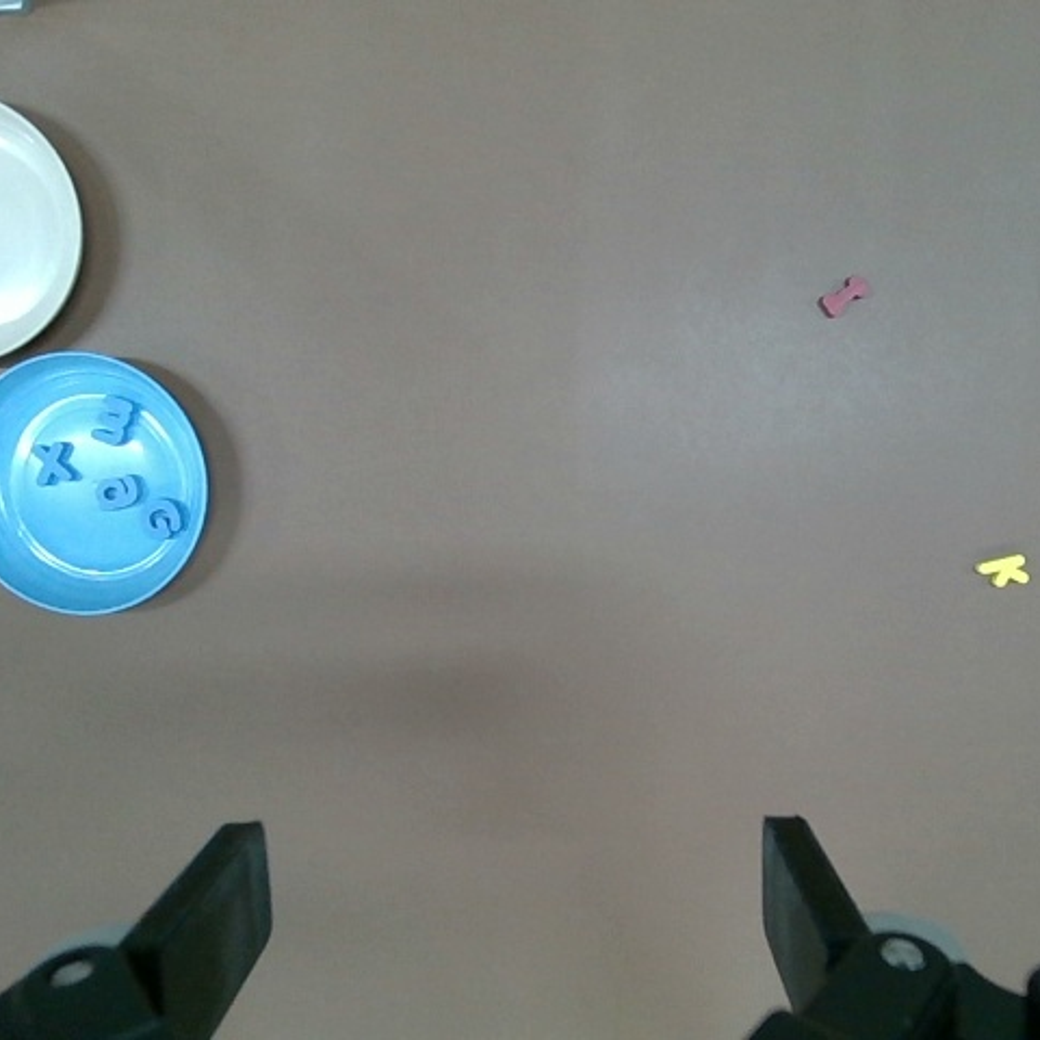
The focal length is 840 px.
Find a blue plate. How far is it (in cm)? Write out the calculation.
Position in the image: (79, 466)
Edge pixels: (80, 354), (80, 614)
Size in pixels = 614 - 354 = 260 px
True size ≈ 19.8 cm
Distance = focal length · true size / size in pixels = 840 · 19.8 / 260 = 64.0 cm
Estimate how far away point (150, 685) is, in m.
0.67
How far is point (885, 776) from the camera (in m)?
0.65
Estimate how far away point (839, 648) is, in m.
0.64
